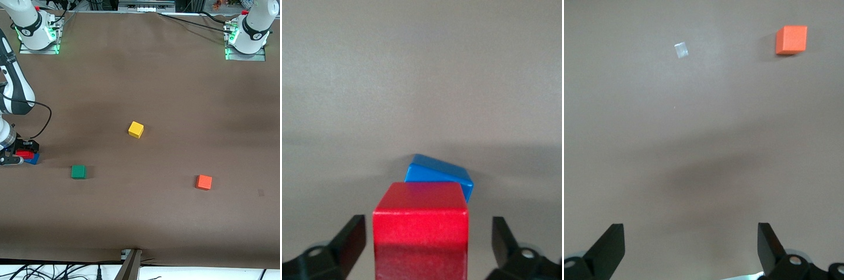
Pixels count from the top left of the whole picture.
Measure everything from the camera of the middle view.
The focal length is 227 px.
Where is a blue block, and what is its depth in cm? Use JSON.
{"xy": [439, 171], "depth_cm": 17.0}
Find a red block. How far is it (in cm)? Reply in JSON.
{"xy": [422, 221], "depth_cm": 12.0}
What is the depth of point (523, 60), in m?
0.203
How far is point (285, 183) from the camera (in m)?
0.208
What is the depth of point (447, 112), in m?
0.206
